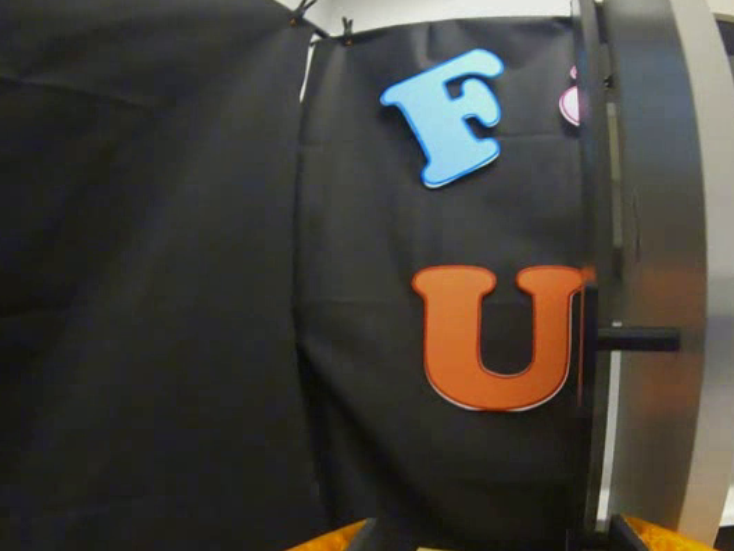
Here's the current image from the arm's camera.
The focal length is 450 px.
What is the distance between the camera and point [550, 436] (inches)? 26.0
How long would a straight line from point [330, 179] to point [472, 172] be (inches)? 10.8
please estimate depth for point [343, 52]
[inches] 34.8
